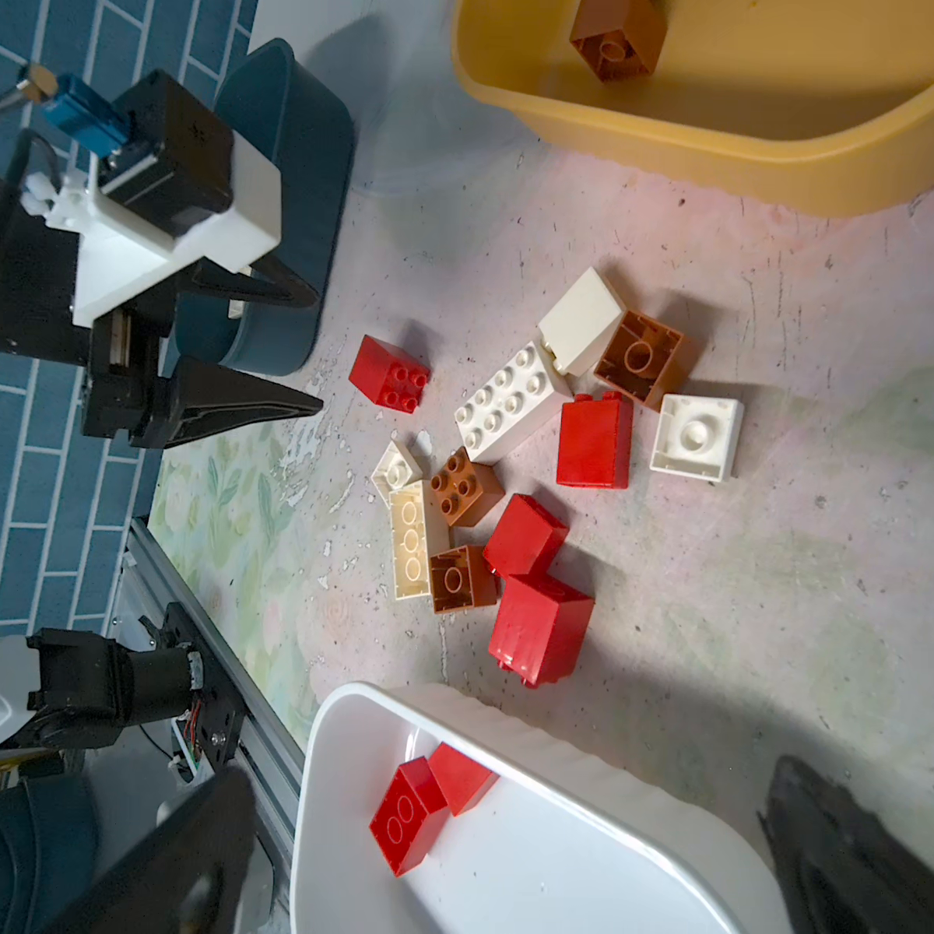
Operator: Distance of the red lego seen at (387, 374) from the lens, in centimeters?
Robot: 33.2
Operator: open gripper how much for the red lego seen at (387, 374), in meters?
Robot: 0.046
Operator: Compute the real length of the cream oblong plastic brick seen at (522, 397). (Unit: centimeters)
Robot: 6.5
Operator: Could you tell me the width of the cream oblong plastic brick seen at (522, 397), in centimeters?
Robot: 3.6
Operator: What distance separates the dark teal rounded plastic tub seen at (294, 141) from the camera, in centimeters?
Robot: 39.4
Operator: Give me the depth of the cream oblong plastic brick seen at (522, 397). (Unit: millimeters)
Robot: 282
